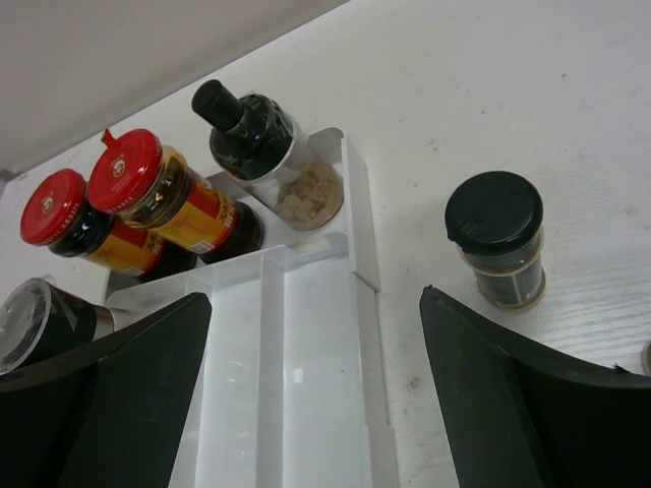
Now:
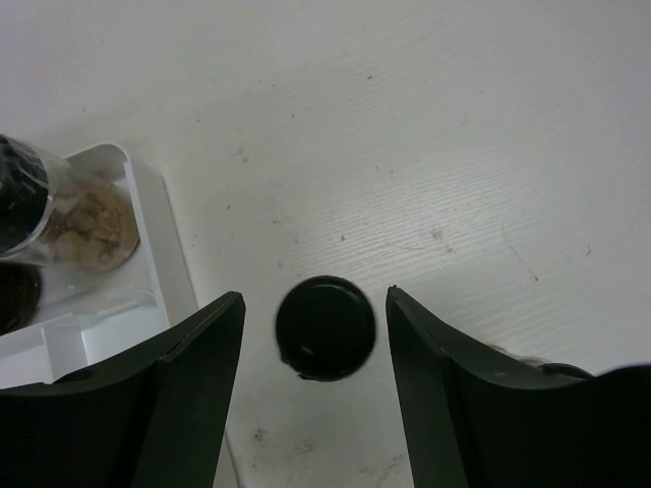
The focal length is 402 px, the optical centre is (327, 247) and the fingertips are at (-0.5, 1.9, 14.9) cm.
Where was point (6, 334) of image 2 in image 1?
[240, 256]
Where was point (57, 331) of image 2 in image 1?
[270, 265]
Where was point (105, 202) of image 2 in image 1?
[320, 176]
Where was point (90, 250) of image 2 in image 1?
[303, 206]
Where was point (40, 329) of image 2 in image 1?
[261, 257]
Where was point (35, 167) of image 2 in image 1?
[288, 122]
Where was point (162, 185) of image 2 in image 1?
[364, 167]
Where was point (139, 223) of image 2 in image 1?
[346, 184]
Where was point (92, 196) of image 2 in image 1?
[311, 173]
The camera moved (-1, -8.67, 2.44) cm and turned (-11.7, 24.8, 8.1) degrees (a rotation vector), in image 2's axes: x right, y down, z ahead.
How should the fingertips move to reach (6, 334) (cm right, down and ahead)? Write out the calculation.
In image 1: (240, 256)
Lens distortion: small
Corrected for the turn = (240, 256) rotated by (11.7, -24.8, -8.1) degrees = (17, 194)
Parallax in y = 194 - 334 = -140 px
Pixels from centre = 194 - 247 = -53 px
Depth = (focal length * move down - pixels from centre * move ahead) / parallax = (402 * (-8.67) - (-53) * 2.44) / (-140) = (-3485.34 - (-129.32)) / (-140) = -3356.02 / (-140) = 24.0 cm
Right of the camera: about -19.5 cm
Down from the camera: about 5.3 cm
From the fingertips = (right, down, depth) - fingertips = (-19.5, 5.3, 24.0) - (-0.5, 1.9, 14.9) = (-19.0, 3.4, 9.1) cm
Between the fingers? no
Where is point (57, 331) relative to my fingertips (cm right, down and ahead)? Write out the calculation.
In image 1: (270, 265)
Lens distortion: small
Corrected for the turn = (270, 265) rotated by (11.7, -24.8, -8.1) degrees = (63, 201)
Parallax in y = 201 - 331 = -130 px
Pixels from centre = 201 - 247 = -46 px
Depth = (focal length * move down - pixels from centre * move ahead) / parallax = (402 * (-8.67) - (-46) * 2.44) / (-130) = (-3485.34 - (-112.24)) / (-130) = -3373.1 / (-130) = 25.9 cm
Right of the camera: about -17.6 cm
Down from the camera: about 5.6 cm
From the fingertips = (right, down, depth) - fingertips = (-17.6, 5.6, 25.9) - (-0.5, 1.9, 14.9) = (-17.1, 3.7, 11.0) cm
Between the fingers? no
